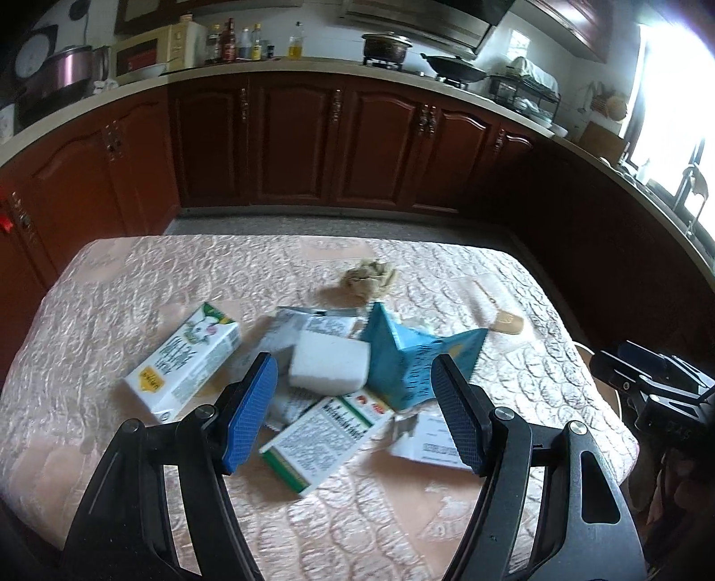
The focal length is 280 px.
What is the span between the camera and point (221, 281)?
1.046 feet

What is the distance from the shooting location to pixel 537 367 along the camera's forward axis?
29.1 centimetres

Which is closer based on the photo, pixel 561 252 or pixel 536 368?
pixel 536 368

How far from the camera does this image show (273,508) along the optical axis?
16.0 centimetres

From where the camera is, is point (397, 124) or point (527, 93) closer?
point (397, 124)

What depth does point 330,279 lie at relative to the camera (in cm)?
35.1

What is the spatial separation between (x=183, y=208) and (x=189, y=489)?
1.539 meters

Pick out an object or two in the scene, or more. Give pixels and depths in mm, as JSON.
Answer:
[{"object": "torn blue packet", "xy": [411, 362], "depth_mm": 219}, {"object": "white foam block", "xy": [330, 368], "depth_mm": 203}, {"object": "crumpled brown paper ball", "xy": [370, 277], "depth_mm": 316}, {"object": "white milk carton", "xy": [183, 363], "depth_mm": 203}, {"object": "small fan-shaped ornament", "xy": [505, 320], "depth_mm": 344}, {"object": "green-edged medicine box", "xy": [324, 436], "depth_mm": 192}]

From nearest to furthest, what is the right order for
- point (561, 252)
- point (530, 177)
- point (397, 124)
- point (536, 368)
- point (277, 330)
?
point (277, 330)
point (536, 368)
point (397, 124)
point (561, 252)
point (530, 177)

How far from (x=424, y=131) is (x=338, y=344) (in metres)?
1.267

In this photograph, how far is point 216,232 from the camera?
120.8 centimetres

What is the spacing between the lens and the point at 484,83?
1.357m

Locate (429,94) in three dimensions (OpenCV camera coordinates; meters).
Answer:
(0.347, -0.906, 0.980)

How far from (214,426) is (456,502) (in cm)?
22.1

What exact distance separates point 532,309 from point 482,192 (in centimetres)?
130.5

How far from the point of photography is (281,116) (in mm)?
992

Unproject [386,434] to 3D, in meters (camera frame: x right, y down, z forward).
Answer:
(0.030, 0.126, 0.221)

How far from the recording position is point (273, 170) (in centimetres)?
118.3
